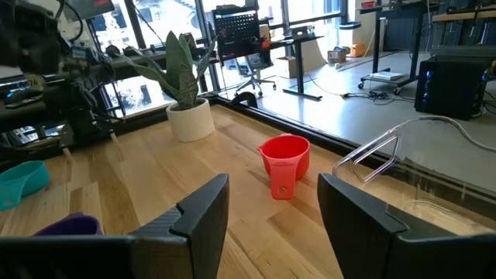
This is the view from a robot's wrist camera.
the basket located at x=424, y=167 sideways correction (mm; count right as positive)	+183
remaining fingertip advance to the basket located at x=424, y=167 (mm)	157
